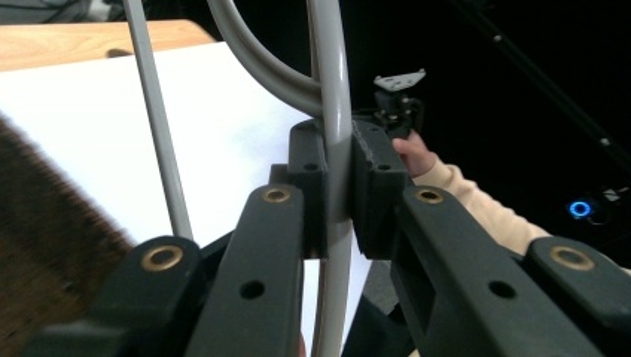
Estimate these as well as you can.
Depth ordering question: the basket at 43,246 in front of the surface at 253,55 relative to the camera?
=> Nope.
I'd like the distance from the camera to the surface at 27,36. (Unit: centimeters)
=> It's 50.3 centimeters away.
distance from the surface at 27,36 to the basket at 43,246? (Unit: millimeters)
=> It comes to 439 millimeters.
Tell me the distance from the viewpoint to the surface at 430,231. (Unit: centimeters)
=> Looks like 6.6 centimeters.
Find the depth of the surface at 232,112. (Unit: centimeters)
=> Maybe 55.3 centimeters.
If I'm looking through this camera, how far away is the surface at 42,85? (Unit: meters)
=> The surface at 42,85 sits about 0.373 meters away.
